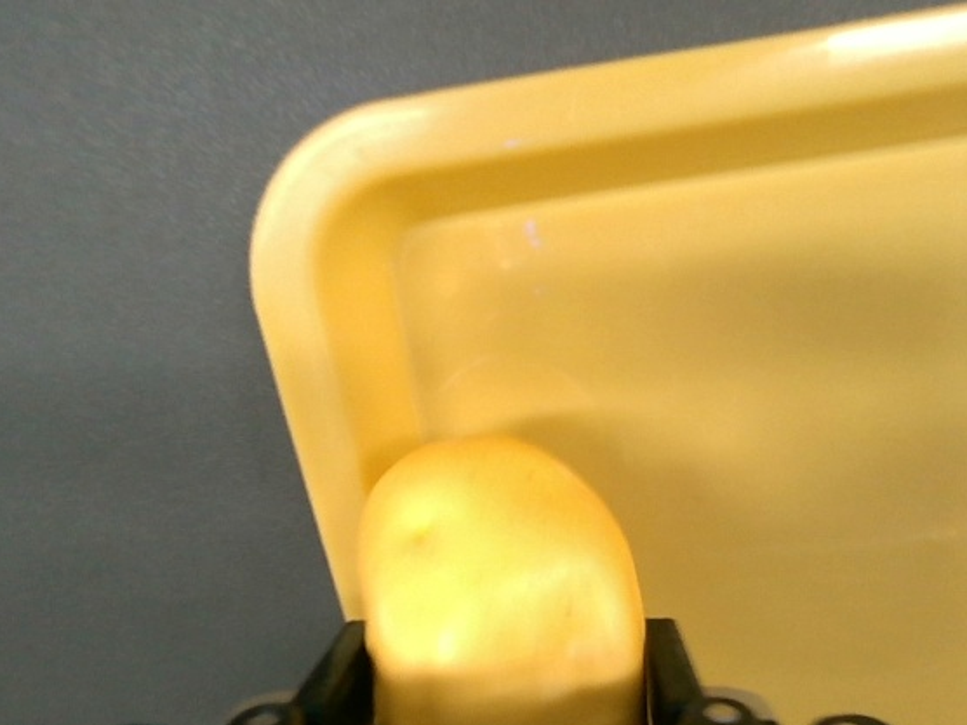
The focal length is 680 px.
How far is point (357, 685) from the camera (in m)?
0.13
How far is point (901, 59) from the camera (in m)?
0.14
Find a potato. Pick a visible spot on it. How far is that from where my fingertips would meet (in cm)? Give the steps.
Where the fingertips would meet: at (512, 679), depth ≈ 16.4 cm
Potato: at (500, 557), depth ≈ 12.8 cm
Ahead = object depth - fingertip depth = 12.8 - 16.4 = -3.6 cm
Right of the fingertips ≈ 0.0 cm
Down from the fingertips ≈ -3.7 cm
Straight-line distance = √(ahead² + right² + down²) = √((-3.6)² + 0.0² + (-3.7)²) = 5.2 cm
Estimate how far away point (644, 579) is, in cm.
19.9
